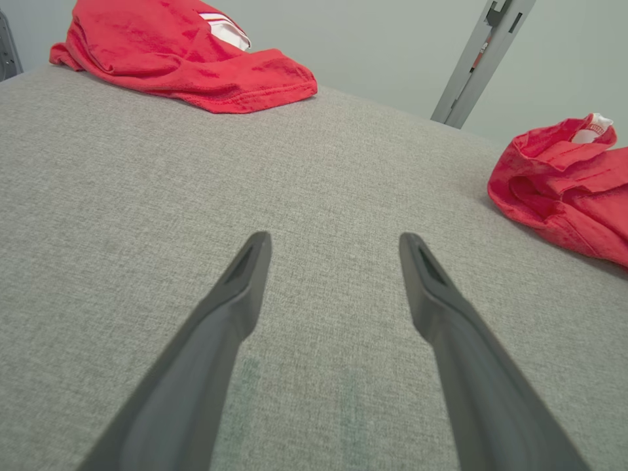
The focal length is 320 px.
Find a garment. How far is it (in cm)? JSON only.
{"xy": [146, 44], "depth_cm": 30.9}
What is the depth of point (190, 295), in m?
0.159
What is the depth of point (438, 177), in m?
0.290
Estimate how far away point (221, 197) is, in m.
0.208
